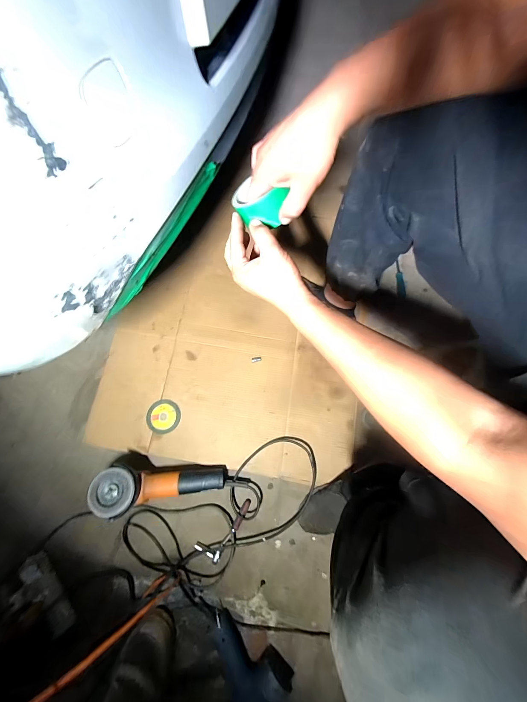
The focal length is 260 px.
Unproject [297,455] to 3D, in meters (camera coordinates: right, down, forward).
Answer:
(0.088, 0.268, 0.676)

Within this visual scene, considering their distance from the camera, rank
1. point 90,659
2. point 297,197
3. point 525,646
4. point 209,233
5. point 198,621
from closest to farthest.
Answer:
point 525,646 → point 297,197 → point 90,659 → point 198,621 → point 209,233

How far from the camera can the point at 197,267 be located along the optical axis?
810 mm

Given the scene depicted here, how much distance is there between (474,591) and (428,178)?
15.41 inches

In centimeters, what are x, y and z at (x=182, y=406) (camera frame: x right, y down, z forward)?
(-21.6, 14.9, 70.5)

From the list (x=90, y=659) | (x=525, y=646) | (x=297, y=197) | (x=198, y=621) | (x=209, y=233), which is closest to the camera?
(x=525, y=646)

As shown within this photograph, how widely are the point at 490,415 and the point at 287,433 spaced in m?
0.503

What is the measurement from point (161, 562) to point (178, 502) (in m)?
0.123

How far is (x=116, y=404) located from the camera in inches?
27.27

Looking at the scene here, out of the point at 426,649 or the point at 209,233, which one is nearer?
the point at 426,649

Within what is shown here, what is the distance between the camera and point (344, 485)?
61.0 centimetres

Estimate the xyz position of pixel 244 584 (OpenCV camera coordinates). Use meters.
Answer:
(-0.044, 0.531, 0.600)

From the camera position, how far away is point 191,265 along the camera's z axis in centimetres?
81.4

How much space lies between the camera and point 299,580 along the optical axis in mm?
608

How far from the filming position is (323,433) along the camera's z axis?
69.9cm

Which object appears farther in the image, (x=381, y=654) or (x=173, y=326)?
(x=173, y=326)

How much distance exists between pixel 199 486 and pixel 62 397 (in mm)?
471

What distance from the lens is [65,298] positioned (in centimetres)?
30.1

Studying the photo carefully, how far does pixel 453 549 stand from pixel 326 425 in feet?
1.661

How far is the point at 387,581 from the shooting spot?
0.195 m

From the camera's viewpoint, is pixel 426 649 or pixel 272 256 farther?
pixel 272 256

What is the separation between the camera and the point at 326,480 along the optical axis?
2.151ft

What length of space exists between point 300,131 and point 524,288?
314 mm
